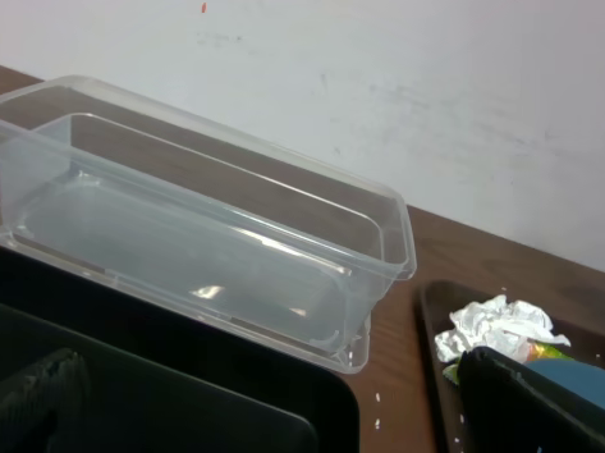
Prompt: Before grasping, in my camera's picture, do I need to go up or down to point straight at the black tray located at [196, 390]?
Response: Down, in its own frame.

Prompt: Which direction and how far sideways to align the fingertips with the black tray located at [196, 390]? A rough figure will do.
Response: That's 5 cm to the left.

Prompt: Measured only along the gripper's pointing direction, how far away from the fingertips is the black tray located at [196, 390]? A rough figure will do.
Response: It's 12 cm.

